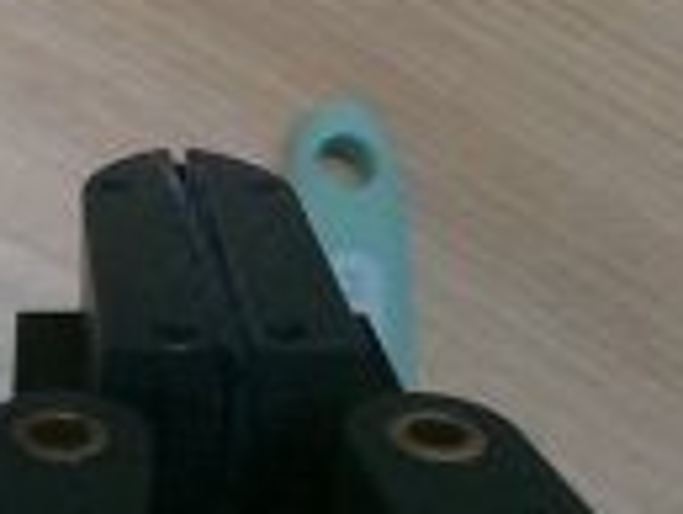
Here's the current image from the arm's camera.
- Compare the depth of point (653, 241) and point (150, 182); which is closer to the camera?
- Point (150, 182).
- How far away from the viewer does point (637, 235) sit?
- Approximately 16.1 cm.
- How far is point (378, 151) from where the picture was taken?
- Approximately 14.9 cm.
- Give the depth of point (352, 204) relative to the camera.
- Approximately 14.6 cm.
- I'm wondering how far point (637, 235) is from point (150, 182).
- Approximately 7.9 cm.
